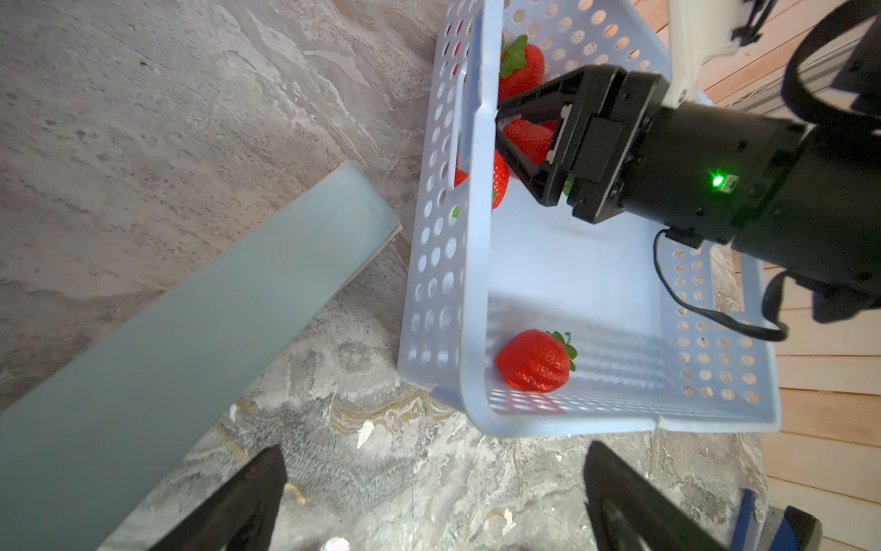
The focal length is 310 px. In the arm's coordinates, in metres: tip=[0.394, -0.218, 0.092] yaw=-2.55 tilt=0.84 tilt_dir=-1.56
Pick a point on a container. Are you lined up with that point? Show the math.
Container: pixel (515, 268)
Going straight down, the gripper lands at: (355, 414)
Offset right in the picture: about 0.116 m
Offset up in the picture: about 0.085 m
Picture right, in the arm's axes = (cos(yaw), sin(yaw)) = (cos(-2.55), sin(-2.55)) = (-0.830, -0.558)
Picture up, in the arm's axes = (-sin(yaw), cos(yaw)) = (0.558, -0.830)
Move = offset right * picture right + offset up * picture up = 0.116 * (-0.830, -0.558) + 0.085 * (0.558, -0.830) = (-0.049, -0.135) m
Goal = tip + move = (0.394, -0.218) + (-0.049, -0.135) = (0.345, -0.353) m
Distance to move = sqrt((-0.049)^2 + (-0.135)^2) = 0.144 m
Lined up (within 0.02 m)? 0.144 >= 0.02, so no
